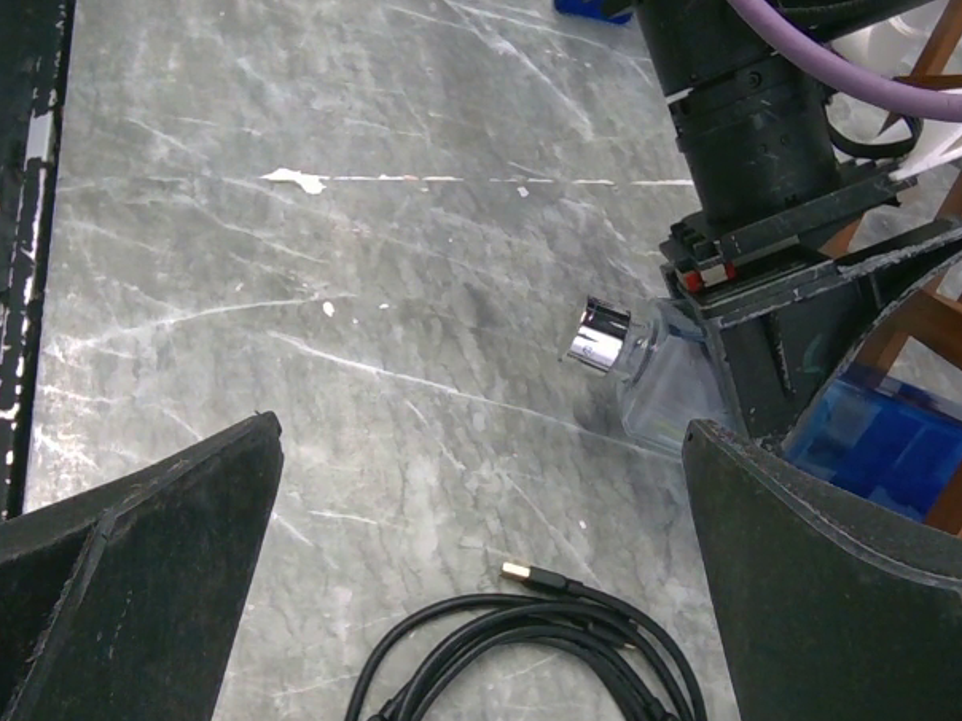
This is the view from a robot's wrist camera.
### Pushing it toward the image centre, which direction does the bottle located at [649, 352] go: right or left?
left

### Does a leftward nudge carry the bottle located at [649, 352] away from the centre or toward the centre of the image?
toward the centre

